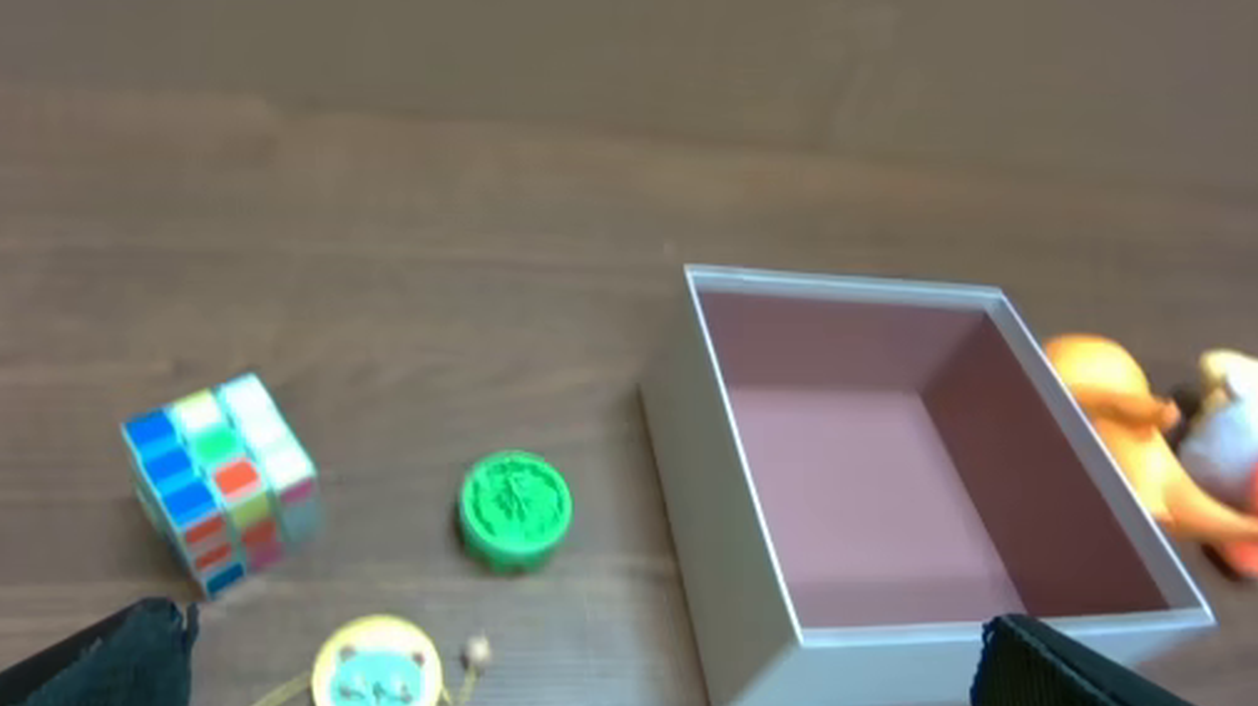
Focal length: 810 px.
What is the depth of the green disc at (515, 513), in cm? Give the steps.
Physical size ~ 5.5 cm
Edges: (515, 451), (515, 568)
Size in the image = 568 - 451 = 117 px
Depth = focal length * physical size / size in the image = 810 * 5.5 / 117 = 38.1 cm
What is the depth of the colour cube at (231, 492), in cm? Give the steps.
Physical size ~ 7.9 cm
Edges: (179, 400), (272, 562)
Size in the image = sqrt((272 - 179)**2 + (562 - 400)**2) = 187 px
Depth = focal length * physical size / size in the image = 810 * 7.9 / 187 = 34.2 cm
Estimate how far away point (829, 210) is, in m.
0.642
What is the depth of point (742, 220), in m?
0.609
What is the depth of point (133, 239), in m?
0.465
